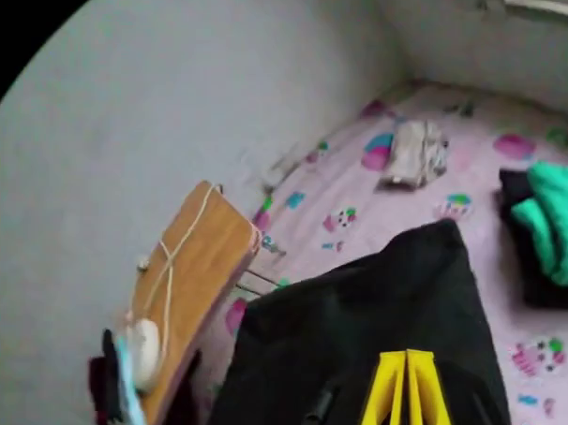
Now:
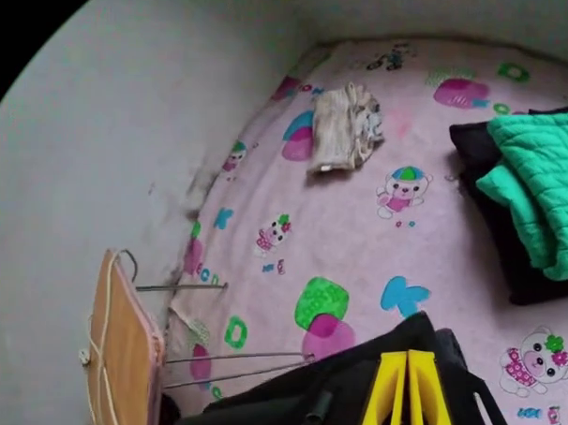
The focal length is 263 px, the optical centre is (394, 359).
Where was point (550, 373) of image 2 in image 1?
[549, 369]
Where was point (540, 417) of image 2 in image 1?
[536, 406]
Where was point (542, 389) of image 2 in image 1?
[540, 382]
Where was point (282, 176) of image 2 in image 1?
[357, 178]
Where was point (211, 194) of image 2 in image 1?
[289, 177]
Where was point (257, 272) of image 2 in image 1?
[316, 248]
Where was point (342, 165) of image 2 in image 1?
[409, 181]
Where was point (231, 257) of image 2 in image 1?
[295, 232]
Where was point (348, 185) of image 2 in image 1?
[410, 198]
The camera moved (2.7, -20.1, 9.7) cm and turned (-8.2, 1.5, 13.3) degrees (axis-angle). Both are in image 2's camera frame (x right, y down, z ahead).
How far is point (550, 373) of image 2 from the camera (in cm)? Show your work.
Match in image 1: (549, 369)
Lens distortion: too large to triangulate
Estimated depth ≈ 57.3 cm
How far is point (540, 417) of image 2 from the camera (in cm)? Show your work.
Match in image 1: (536, 406)
Lens distortion: too large to triangulate
Estimated depth ≈ 58.3 cm
